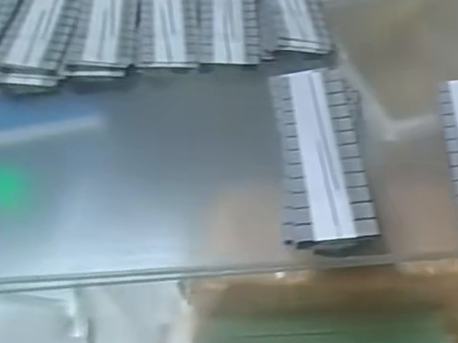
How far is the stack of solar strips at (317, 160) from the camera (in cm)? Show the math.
Edge pixels: (301, 70), (336, 251)
Actual size ~ 10.2 cm
Size in pixels = sqrt((336 - 301)**2 + (251 - 70)**2) = 184 px
Focal length ~ 560 px
Distance from the camera = focal length * actual size / size in pixels = 560 * 10.2 / 184 = 31.0 cm
